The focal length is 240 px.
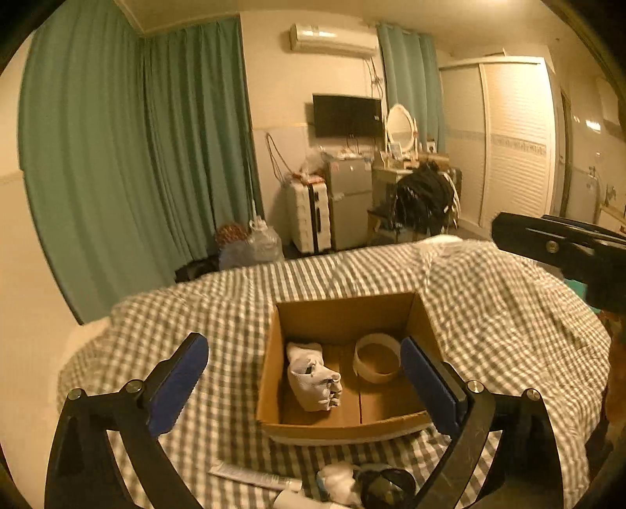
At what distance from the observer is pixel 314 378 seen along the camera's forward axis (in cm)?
28.6

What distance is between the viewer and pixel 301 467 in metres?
0.241

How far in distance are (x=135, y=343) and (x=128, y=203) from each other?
1.316 meters

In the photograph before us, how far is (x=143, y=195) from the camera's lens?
144.4 centimetres

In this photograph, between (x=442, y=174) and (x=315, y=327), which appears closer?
(x=315, y=327)

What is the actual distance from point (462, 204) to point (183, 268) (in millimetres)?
3177

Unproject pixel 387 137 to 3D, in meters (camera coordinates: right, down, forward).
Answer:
(0.857, -1.340, 2.108)

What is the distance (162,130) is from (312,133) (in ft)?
4.549

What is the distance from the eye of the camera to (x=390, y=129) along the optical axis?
210.1 cm

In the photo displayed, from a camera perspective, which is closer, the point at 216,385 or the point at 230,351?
the point at 216,385

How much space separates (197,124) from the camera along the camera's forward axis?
5.698 ft

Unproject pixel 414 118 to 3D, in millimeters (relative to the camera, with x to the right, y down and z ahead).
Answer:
(1218, -1656, 2085)

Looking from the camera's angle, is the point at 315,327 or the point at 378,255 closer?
the point at 315,327

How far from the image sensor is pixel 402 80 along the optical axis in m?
1.877

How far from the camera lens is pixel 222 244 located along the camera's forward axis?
2.147 meters

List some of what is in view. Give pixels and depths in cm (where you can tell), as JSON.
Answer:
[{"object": "sock", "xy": [313, 378], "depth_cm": 28.6}, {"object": "tube", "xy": [254, 477]}, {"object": "tape ring", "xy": [376, 357]}, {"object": "box", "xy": [344, 425]}]

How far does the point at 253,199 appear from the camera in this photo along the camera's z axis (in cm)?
219.7

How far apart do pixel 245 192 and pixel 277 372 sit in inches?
83.06
